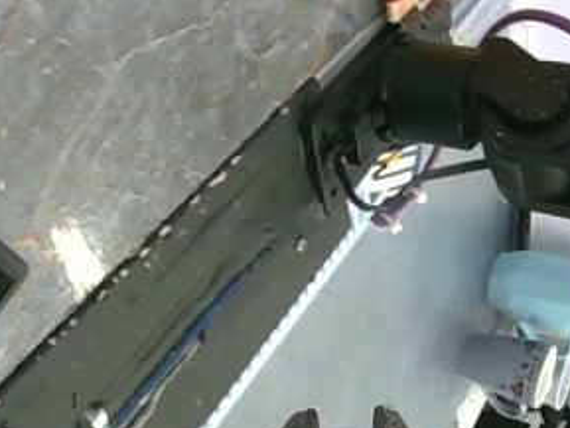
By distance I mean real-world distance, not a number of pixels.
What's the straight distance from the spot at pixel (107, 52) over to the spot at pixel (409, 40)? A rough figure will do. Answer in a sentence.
The spot at pixel (409, 40) lies at a distance from the spot at pixel (107, 52) of about 24 cm.
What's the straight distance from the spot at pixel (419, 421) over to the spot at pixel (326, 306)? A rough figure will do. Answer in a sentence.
The spot at pixel (326, 306) lies at a distance from the spot at pixel (419, 421) of about 28 cm.
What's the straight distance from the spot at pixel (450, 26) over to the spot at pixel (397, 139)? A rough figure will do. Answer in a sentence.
The spot at pixel (397, 139) lies at a distance from the spot at pixel (450, 26) of about 12 cm.
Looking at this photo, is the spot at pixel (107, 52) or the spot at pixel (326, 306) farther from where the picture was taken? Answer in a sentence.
For the spot at pixel (107, 52) versus the spot at pixel (326, 306), the deeper object is the spot at pixel (326, 306).
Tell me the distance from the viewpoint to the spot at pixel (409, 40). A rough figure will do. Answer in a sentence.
Seen from the camera, the spot at pixel (409, 40) lies at a depth of 50 cm.
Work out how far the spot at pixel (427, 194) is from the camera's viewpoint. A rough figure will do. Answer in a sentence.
The distance between the lens and the spot at pixel (427, 194) is 62 cm.
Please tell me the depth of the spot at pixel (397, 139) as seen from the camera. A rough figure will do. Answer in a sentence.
Measured from the camera, the spot at pixel (397, 139) is 51 cm away.
